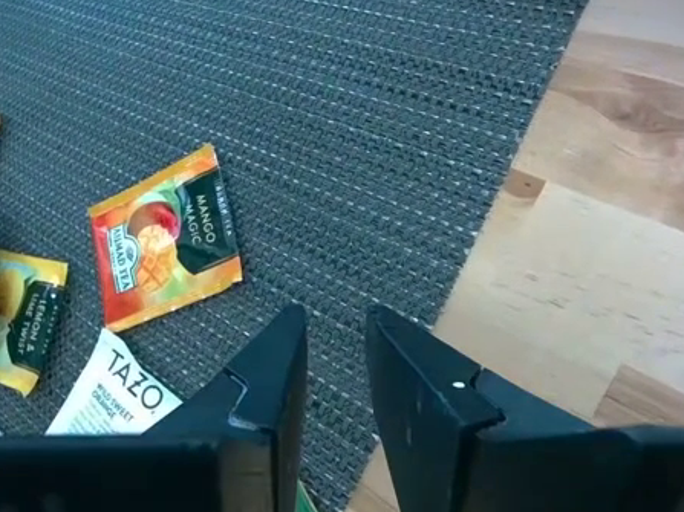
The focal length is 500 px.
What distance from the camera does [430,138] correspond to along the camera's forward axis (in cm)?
19.1

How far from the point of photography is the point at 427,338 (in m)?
0.090

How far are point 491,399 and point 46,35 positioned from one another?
0.332 metres

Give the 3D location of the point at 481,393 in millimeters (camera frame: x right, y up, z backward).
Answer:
(19, -19, -70)

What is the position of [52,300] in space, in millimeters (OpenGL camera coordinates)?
(-142, -22, -232)

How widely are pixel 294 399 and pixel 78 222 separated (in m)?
0.213

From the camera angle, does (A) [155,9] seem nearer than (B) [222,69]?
No

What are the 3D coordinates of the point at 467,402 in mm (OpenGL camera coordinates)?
(16, -19, -68)

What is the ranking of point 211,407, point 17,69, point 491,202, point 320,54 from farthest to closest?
point 17,69
point 320,54
point 491,202
point 211,407

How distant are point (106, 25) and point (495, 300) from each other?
9.96 inches

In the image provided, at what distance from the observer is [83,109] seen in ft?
0.855

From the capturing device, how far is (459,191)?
0.184 meters

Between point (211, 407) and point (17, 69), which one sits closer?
point (211, 407)

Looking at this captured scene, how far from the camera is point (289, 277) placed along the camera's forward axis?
19.9cm

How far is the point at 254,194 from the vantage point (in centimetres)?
21.3

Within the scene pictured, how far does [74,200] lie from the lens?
24.8cm

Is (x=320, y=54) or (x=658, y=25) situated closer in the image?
(x=658, y=25)

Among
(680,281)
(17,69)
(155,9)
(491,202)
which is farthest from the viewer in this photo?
(17,69)

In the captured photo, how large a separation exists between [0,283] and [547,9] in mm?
280

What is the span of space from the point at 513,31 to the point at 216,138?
0.425 feet

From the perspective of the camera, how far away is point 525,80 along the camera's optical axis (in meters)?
0.184

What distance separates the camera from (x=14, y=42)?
29.4cm

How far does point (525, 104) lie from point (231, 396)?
159 mm
